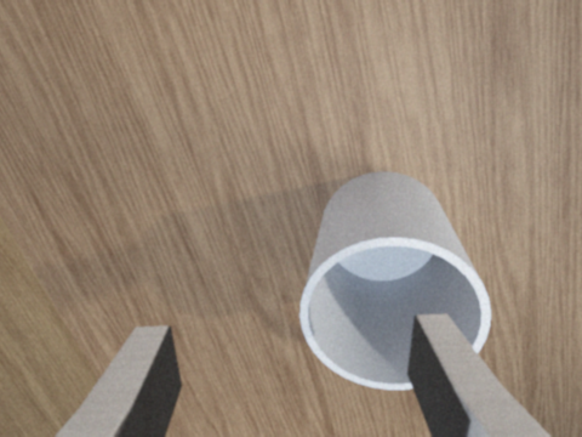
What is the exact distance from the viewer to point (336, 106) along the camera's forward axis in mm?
189

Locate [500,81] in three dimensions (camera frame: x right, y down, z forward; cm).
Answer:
(10.1, -6.6, 17.0)

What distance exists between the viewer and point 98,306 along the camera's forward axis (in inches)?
10.84

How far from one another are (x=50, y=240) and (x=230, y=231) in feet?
0.428

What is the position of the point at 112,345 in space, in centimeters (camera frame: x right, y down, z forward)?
(-13.7, 9.8, 28.9)

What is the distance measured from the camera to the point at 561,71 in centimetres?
16.4

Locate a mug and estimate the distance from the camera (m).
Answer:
[386,279], 0.219 m

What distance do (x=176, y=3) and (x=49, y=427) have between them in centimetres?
210.6

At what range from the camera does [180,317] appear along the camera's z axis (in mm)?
266

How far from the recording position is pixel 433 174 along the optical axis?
0.634 feet

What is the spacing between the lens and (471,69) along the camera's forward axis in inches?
6.72

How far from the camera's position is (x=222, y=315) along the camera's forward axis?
258 mm

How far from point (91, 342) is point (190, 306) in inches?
3.82

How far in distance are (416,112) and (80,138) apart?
193 millimetres

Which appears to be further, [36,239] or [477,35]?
[36,239]

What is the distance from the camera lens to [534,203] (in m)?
0.189
